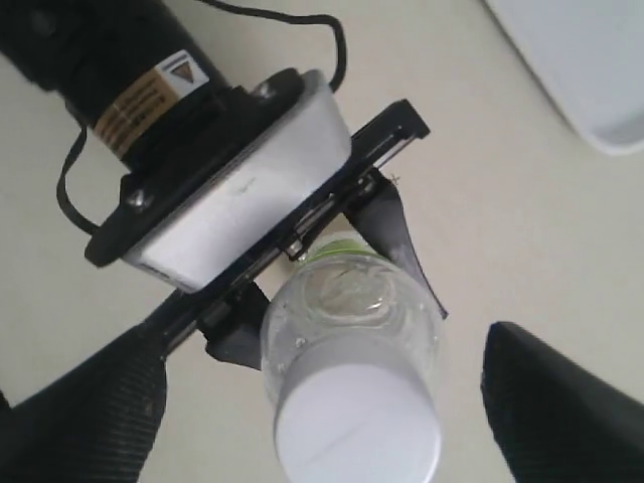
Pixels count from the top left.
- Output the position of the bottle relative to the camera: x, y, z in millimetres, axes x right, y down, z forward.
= (8, 30, 137)
